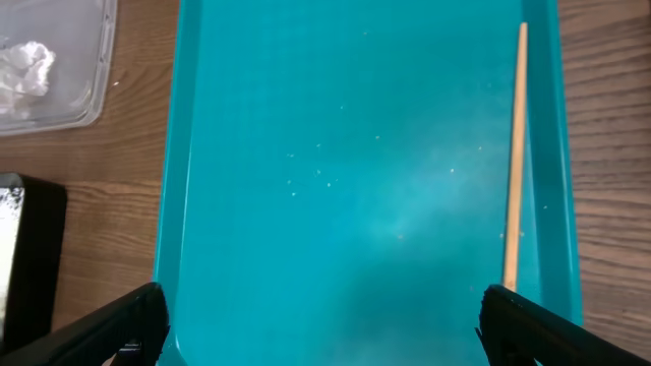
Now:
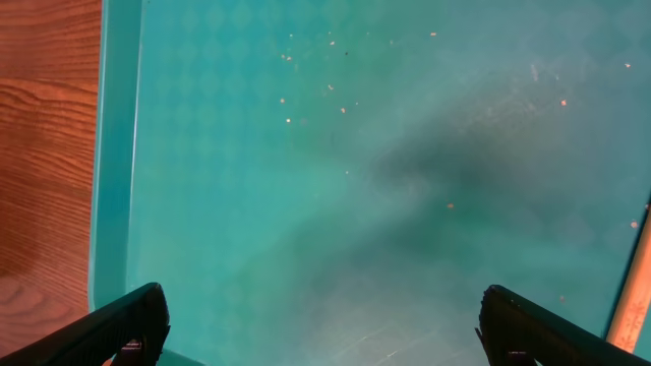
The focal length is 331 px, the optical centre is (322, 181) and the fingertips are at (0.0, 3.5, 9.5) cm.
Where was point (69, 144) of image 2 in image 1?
[130, 225]
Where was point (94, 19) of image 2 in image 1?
[154, 137]
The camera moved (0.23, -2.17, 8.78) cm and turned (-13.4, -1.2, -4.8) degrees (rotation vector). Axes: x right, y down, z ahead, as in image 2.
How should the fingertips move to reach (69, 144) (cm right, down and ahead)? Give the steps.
Match in image 1: (130, 225)
Lens distortion: small
With the camera's turn undone = (130, 225) rotated by (13.4, 1.2, 4.8) degrees = (139, 131)
Shift in x = 139 - 69 = 70 px
Pixels from centre = 139 - 322 = -183 px
Depth = (focal length * move right - pixels from centre * move ahead) / shift = (331 * 0.23 - (-183) * 8.78) / 70 = (76.13 - (-1606.74)) / 70 = 1682.87 / 70 = 24.0 cm
Right of the camera ≈ -18.6 cm
Down from the camera ≈ -2.7 cm
Offset = (right, down, depth) - fingertips = (-18.6, -2.7, 24.0) - (0.0, 3.5, 9.5) = (-18.6, -6.2, 14.5) cm
If I closed now, would that point be between the fingertips? no
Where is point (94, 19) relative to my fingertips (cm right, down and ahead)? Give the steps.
Match in image 1: (154, 137)
Lens distortion: small
With the camera's turn undone = (154, 137) rotated by (13.4, 1.2, 4.8) degrees = (160, 40)
Shift in x = 160 - 94 = 66 px
Pixels from centre = 160 - 322 = -162 px
Depth = (focal length * move right - pixels from centre * move ahead) / shift = (331 * 0.23 - (-162) * 8.78) / 66 = (76.13 - (-1422.36)) / 66 = 1498.49 / 66 = 22.7 cm
Right of the camera ≈ -15.9 cm
Down from the camera ≈ -11.3 cm
Offset = (right, down, depth) - fingertips = (-15.9, -11.3, 22.7) - (0.0, 3.5, 9.5) = (-15.9, -14.8, 13.2) cm
If I closed now, would that point be between the fingertips? no
